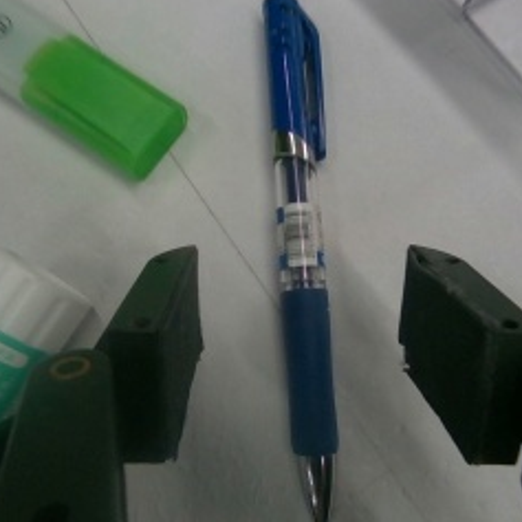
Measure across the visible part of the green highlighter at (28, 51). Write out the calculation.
Physical size ≈ 2.2 cm
Edge pixels: (3, 89), (47, 23)
Size in the image = √((47 − 3)² + (89 − 23)²) = 79 px
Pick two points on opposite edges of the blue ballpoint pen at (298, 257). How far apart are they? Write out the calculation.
Physical size ≈ 1.0 cm
Edge pixels: (280, 258), (322, 256)
Size in the image = √((322 − 280)² + (258 − 256)²) = 42 px
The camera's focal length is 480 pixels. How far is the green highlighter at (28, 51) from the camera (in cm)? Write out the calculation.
Depth = focal length × physical size ÷ size in the image = 480 × 2.2 ÷ 79 = 13.4 cm
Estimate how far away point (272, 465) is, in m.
0.12
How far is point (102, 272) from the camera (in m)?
0.13
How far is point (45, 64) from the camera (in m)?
0.13
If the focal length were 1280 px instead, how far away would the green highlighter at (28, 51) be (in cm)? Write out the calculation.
Depth = focal length × physical size ÷ size in the image = 1280 × 2.2 ÷ 79 = 35.6 cm
